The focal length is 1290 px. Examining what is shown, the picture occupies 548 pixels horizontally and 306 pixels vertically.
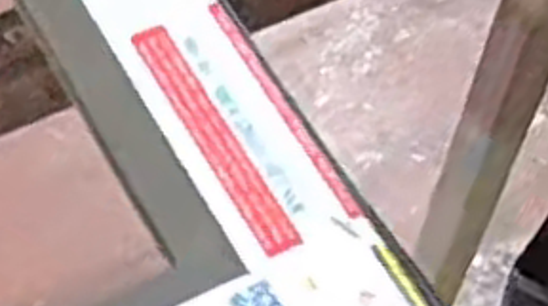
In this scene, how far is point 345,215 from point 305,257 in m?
0.024

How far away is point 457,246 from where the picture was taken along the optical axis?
3.506 ft

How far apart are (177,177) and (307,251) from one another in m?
0.060

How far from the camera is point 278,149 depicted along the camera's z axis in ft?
1.682

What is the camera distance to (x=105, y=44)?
1.763 ft

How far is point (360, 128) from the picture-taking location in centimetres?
163.7

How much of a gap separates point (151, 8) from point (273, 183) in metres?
0.100

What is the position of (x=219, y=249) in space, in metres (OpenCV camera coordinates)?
(-0.021, 0.037, 0.491)

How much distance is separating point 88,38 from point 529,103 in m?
0.492

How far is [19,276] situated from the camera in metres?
1.582

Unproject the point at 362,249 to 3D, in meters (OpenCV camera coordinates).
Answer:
(0.034, 0.037, 0.491)

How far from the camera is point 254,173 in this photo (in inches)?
19.94

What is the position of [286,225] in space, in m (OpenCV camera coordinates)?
(0.005, 0.028, 0.496)

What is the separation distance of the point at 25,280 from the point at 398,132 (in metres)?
0.504

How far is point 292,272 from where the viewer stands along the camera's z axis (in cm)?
48.7

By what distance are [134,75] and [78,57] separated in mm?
27

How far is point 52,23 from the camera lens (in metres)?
0.550

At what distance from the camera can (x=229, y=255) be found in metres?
0.489
